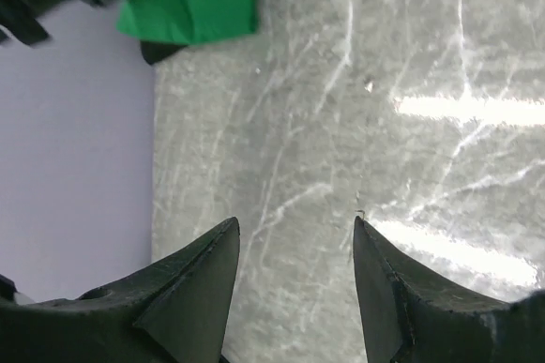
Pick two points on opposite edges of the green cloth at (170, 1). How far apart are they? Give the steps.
Actual size ≈ 15.0 cm
Opposite edges: (125, 1), (255, 1)
Size in pixels = 255 − 125 = 130 px
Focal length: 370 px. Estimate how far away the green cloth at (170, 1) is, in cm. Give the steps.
Distance from the camera = focal length × actual size ÷ size in pixels = 370 × 15.0 ÷ 130 = 42.7 cm
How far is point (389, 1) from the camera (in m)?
0.324
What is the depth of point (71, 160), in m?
0.667
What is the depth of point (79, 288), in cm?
72.8
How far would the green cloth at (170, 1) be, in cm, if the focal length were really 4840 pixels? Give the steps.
Distance from the camera = focal length × actual size ÷ size in pixels = 4840 × 15.0 ÷ 130 = 558.5 cm
